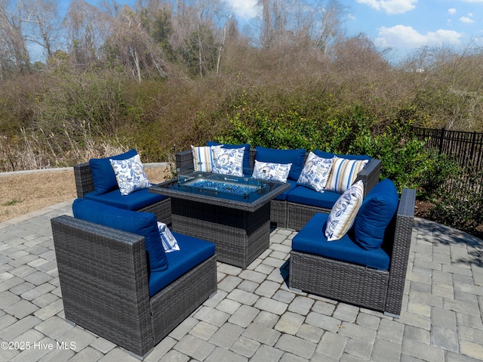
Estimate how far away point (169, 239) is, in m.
2.717
